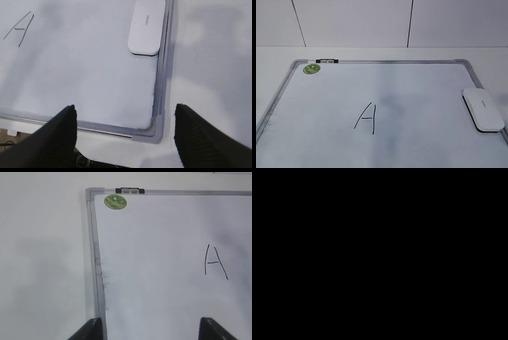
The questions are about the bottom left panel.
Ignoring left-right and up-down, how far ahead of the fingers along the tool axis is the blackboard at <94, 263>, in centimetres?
32.6 centimetres.
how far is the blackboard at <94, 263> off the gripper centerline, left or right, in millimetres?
109 millimetres left.
